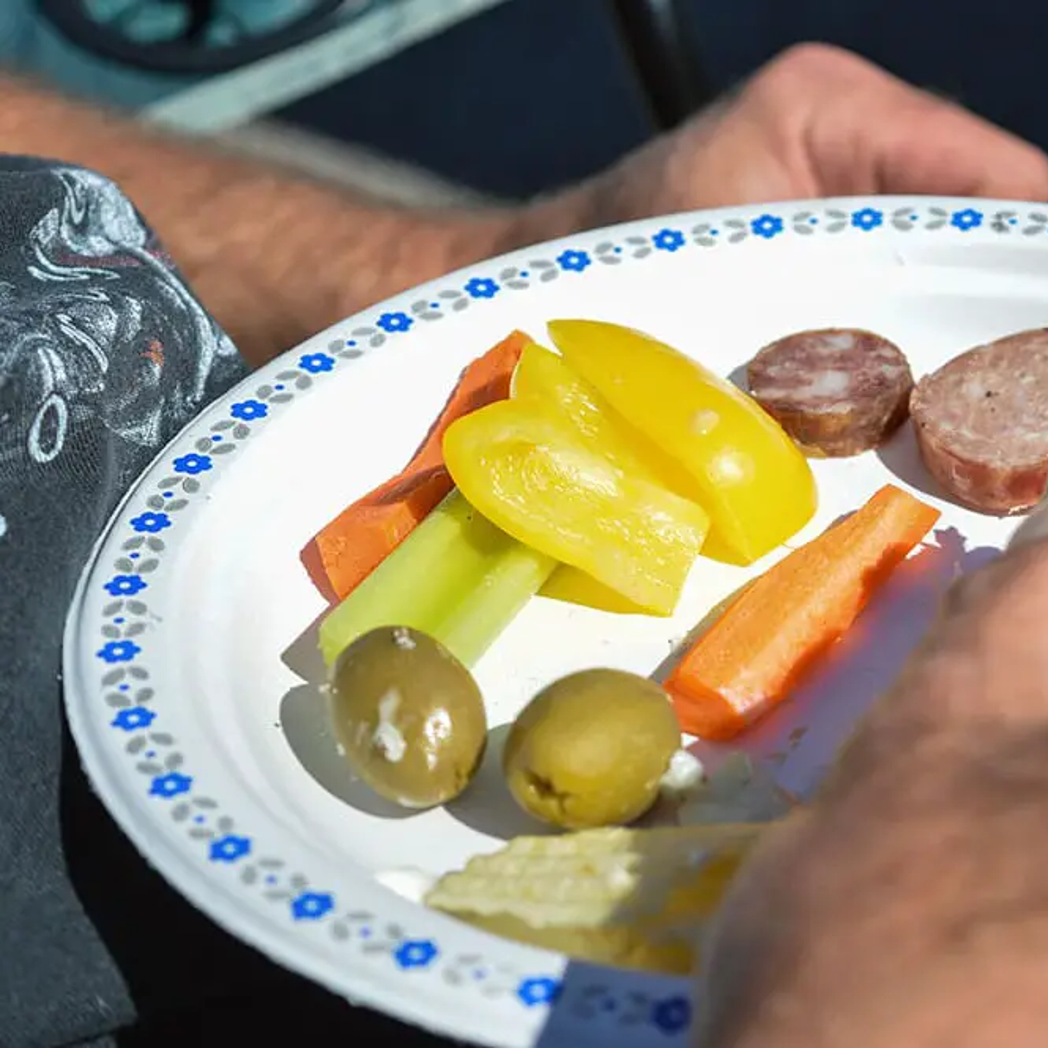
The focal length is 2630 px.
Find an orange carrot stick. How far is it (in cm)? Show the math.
Location: (793, 616)
Endpoints: (680, 724), (916, 500)
Apparent size = sqrt((916 - 680)^2 + (724 - 500)^2) = 325 px
Actual size: about 5.2 cm
Depth = focal length * actual size / apparent size = 2630 * 5.2 / 325 = 42.1 cm
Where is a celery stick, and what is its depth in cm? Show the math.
Location: (443, 585)
Endpoints: (317, 635), (541, 553)
Apparent size = sqrt((541 - 317)^2 + (635 - 553)^2) = 239 px
Actual size: about 3.9 cm
Depth = focal length * actual size / apparent size = 2630 * 3.9 / 239 = 42.9 cm
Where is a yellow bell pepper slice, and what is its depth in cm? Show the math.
Location: (604, 435)
Endpoints: (557, 353), (623, 612)
Apparent size = sqrt((623 - 557)^2 + (612 - 353)^2) = 267 px
Actual size: about 4.6 cm
Depth = focal length * actual size / apparent size = 2630 * 4.6 / 267 = 45.3 cm
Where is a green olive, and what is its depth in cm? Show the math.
Location: (407, 716)
Endpoints: (364, 634), (449, 799)
Apparent size = sqrt((449 - 364)^2 + (799 - 634)^2) = 186 px
Actual size: about 2.8 cm
Depth = focal length * actual size / apparent size = 2630 * 2.8 / 186 = 39.6 cm
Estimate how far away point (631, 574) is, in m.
0.43
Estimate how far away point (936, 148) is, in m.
0.55
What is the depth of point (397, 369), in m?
0.46
